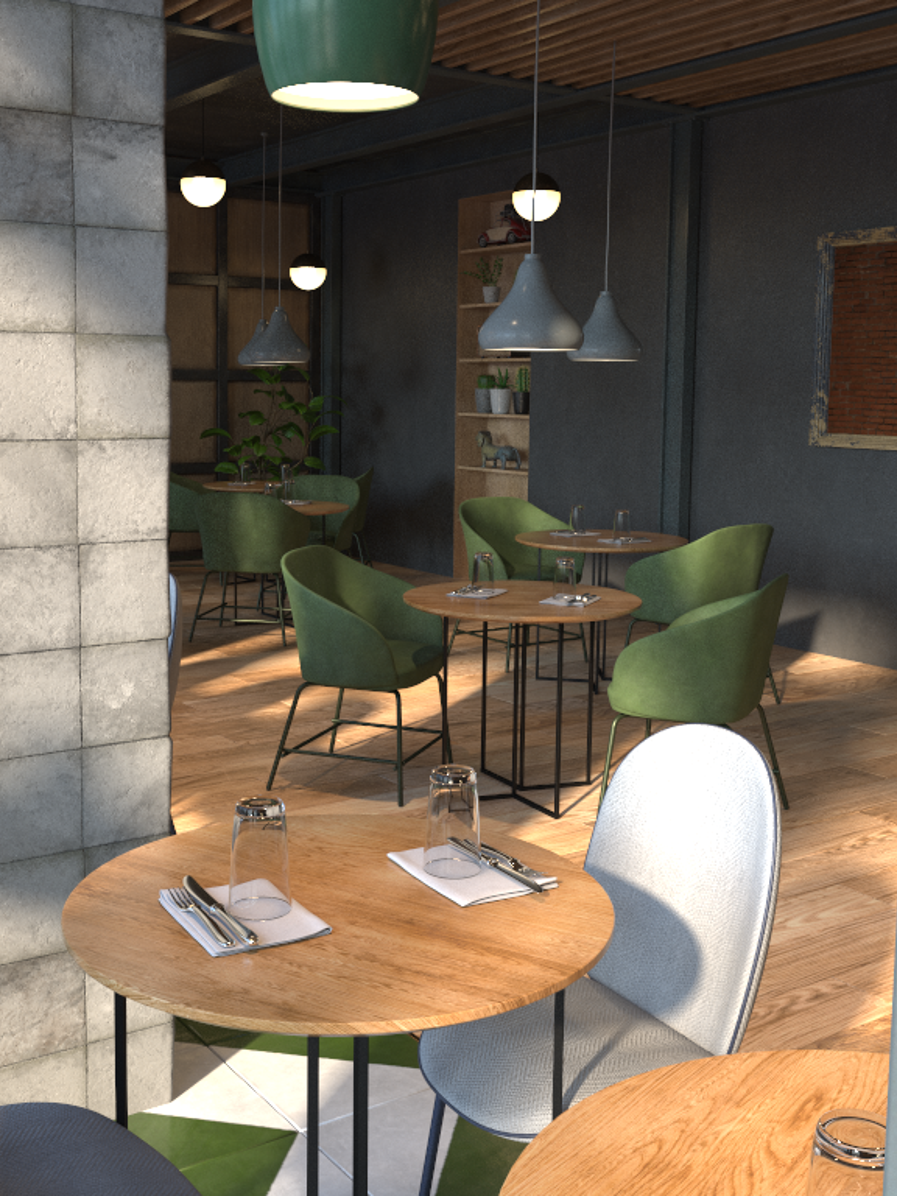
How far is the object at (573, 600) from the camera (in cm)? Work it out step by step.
Edges: (541, 599), (598, 601)
True size ≈ 18.9 cm
Apparent size = sqrt((598 - 541)^2 + (601 - 599)^2) = 57 px
Focal length ≈ 1380 px
Depth = focal length * true size / apparent size = 1380 * 18.9 / 57 = 457.6 cm
